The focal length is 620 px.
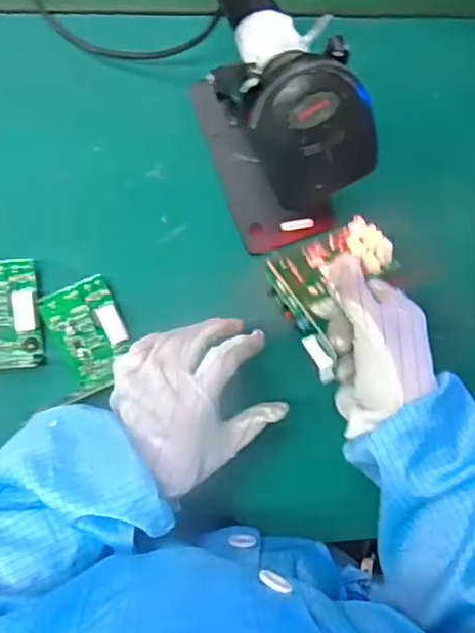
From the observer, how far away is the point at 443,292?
554 millimetres

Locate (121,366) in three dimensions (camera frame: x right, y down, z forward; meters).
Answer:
(-0.077, 0.034, 0.423)

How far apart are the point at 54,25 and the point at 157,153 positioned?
0.13 metres

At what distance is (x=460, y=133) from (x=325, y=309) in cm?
23.3

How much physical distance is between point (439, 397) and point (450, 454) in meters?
0.04

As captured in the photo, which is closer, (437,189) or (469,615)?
(469,615)

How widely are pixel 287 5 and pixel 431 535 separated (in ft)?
1.44

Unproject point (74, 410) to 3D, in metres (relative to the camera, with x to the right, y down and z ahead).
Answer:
(-0.108, 0.064, 0.423)

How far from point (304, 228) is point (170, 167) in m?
0.12

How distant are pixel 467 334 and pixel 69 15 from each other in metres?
0.43

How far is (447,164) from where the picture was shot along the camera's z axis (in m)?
0.54

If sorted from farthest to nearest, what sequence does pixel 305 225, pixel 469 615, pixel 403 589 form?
pixel 305 225
pixel 403 589
pixel 469 615

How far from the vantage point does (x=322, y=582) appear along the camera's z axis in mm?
438

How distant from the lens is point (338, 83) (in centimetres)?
33.3

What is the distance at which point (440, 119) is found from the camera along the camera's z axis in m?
0.53

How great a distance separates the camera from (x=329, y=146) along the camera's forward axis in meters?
0.35

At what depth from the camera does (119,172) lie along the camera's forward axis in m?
0.53

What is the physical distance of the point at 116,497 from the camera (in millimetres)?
374

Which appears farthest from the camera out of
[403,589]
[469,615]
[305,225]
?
[305,225]

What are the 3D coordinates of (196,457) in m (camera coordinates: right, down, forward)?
(-0.026, 0.093, 0.406)

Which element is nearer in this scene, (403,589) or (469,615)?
(469,615)

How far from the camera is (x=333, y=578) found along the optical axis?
1.469ft

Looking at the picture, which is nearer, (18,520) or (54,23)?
(18,520)
